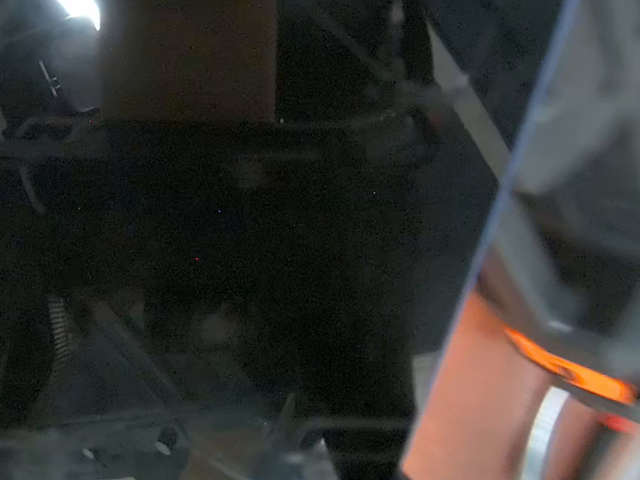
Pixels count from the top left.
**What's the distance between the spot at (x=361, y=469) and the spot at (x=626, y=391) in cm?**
25.5 centimetres

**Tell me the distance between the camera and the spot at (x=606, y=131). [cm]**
17.1 centimetres

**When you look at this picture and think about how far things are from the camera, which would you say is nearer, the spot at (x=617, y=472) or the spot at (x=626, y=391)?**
The spot at (x=626, y=391)

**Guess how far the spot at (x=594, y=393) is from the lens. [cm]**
30.7 centimetres

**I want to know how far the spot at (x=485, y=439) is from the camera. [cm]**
41.9 centimetres

